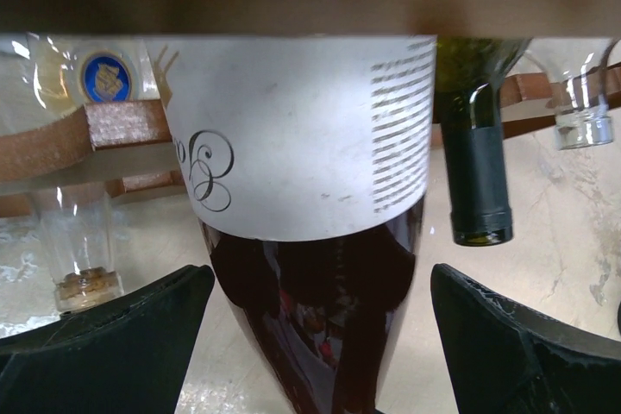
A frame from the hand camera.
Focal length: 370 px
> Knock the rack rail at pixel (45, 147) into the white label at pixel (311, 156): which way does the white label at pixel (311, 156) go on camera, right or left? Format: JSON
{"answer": "right"}
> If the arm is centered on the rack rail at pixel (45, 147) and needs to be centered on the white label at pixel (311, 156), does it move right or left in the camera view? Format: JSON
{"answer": "right"}
